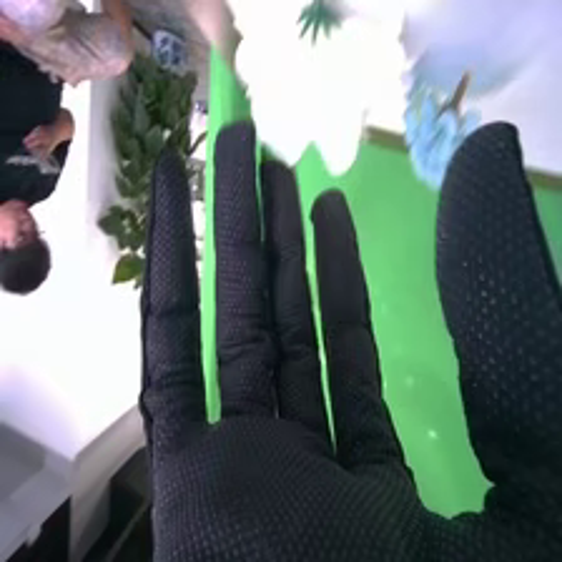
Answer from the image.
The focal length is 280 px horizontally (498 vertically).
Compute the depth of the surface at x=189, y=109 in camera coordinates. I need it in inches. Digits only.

100.5

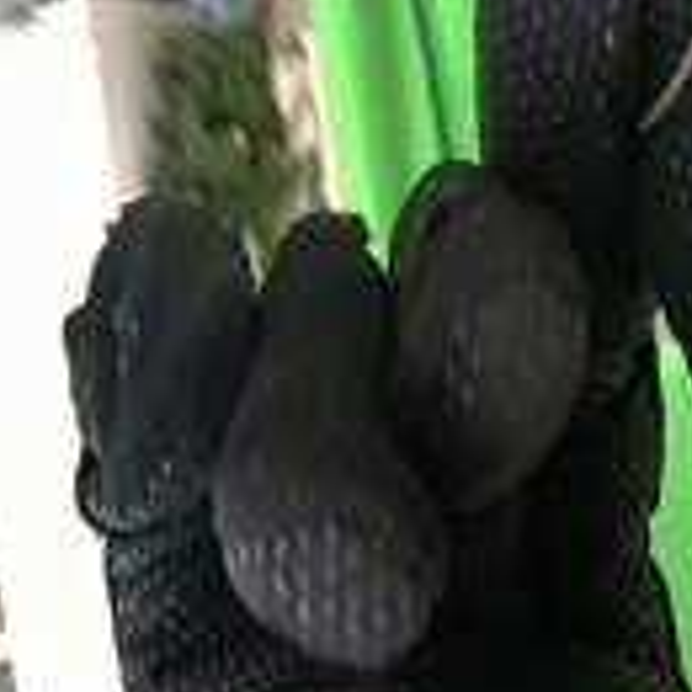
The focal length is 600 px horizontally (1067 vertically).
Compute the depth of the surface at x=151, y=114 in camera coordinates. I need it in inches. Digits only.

114.7

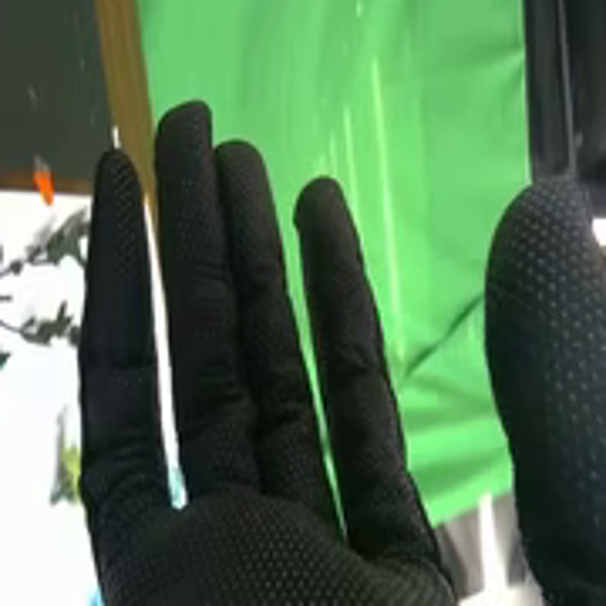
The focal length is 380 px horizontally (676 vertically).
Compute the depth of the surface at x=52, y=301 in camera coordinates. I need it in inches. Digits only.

9.4

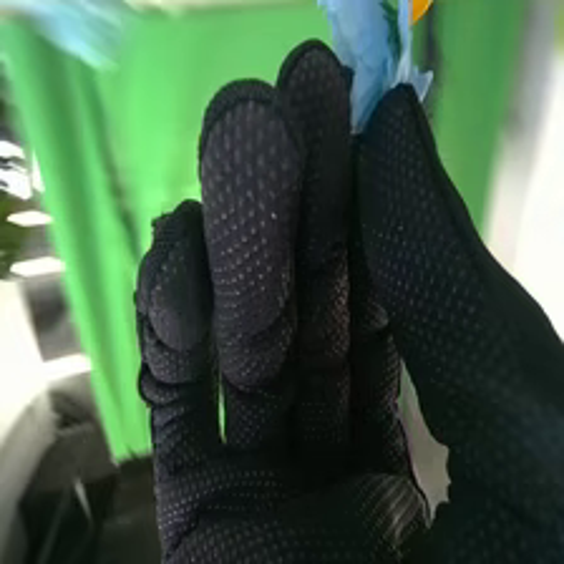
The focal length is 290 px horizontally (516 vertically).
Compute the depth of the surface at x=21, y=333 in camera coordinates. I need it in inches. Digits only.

108.5

